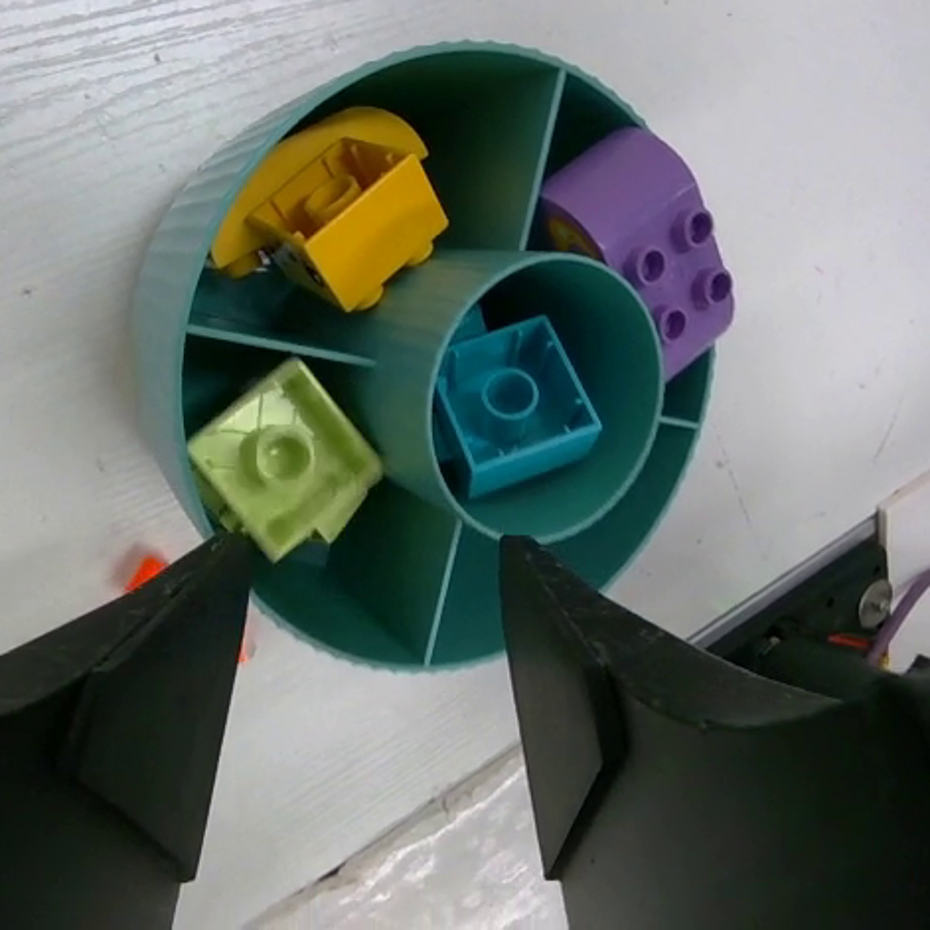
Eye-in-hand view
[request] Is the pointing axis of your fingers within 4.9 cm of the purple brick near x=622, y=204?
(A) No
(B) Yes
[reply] (A)
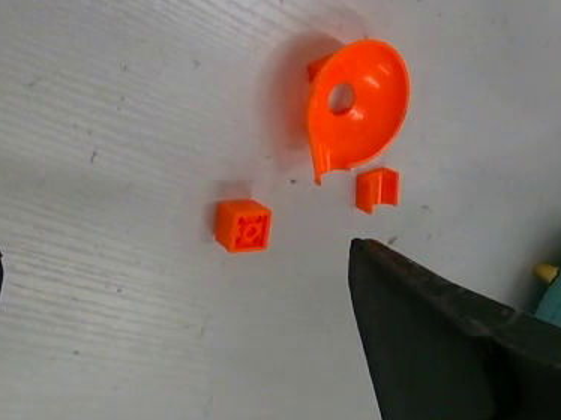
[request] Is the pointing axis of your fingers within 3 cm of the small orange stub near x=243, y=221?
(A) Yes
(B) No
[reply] (B)
